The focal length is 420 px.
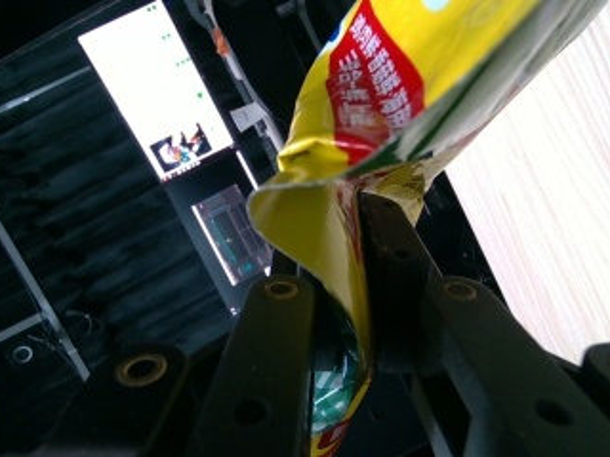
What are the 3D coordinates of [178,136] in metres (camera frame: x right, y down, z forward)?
(-0.553, -0.404, 1.827)

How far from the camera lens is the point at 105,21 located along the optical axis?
1.727m

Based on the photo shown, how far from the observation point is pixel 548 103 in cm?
32.3

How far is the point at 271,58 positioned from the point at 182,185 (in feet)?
2.830

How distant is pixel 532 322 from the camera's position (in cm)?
53.6

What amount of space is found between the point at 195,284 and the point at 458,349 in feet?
7.956

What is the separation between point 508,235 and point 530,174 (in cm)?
11.9

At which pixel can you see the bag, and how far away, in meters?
(410, 86), 0.089 meters

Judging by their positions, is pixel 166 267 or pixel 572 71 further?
pixel 166 267

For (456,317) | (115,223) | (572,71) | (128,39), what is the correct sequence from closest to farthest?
(456,317) < (572,71) < (128,39) < (115,223)

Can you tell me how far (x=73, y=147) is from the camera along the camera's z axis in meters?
2.362

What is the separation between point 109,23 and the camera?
1.722 meters

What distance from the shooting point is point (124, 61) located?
68.91 inches

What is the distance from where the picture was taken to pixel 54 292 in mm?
2380

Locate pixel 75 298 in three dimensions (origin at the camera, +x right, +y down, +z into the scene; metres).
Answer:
(-1.305, 0.397, 2.383)

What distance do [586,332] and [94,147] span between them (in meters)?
2.497

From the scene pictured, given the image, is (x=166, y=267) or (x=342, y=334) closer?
(x=342, y=334)

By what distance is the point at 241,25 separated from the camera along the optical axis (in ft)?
3.957
